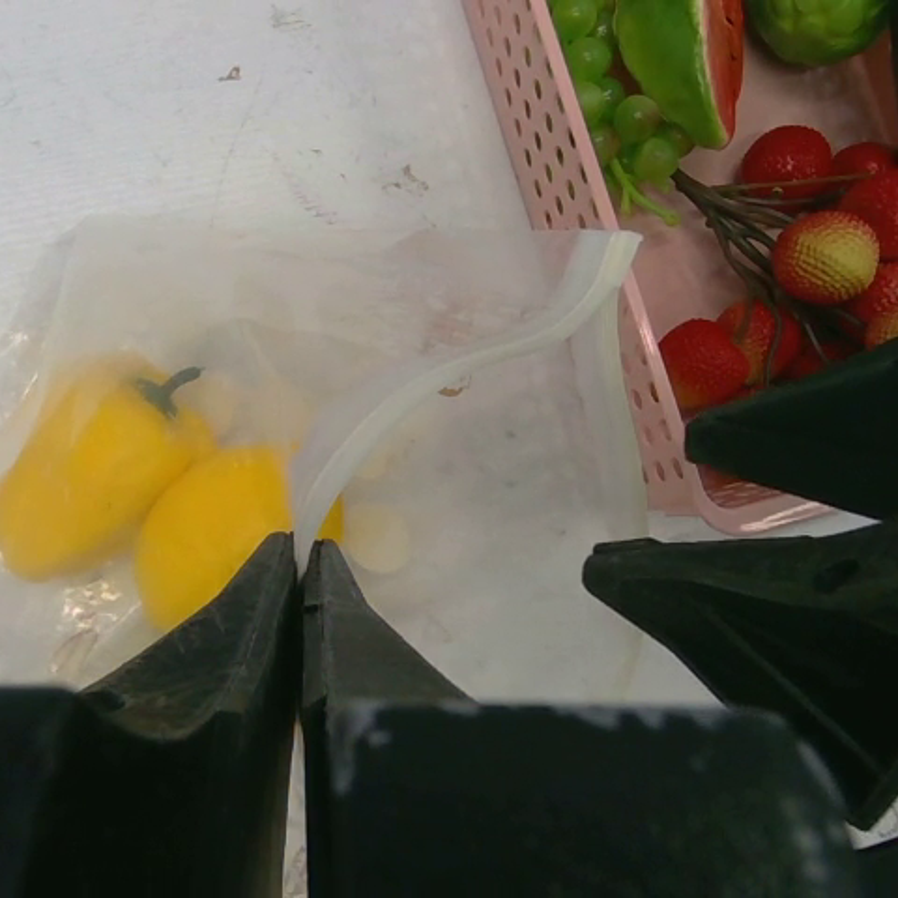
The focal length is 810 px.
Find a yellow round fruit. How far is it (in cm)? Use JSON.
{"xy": [223, 506], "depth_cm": 27.6}
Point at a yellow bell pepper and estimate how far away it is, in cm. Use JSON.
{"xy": [118, 438], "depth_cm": 29.1}
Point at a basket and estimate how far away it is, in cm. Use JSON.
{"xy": [681, 289], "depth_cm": 38.2}
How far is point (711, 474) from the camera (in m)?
0.316
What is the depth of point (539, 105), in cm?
32.6
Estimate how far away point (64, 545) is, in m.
0.294
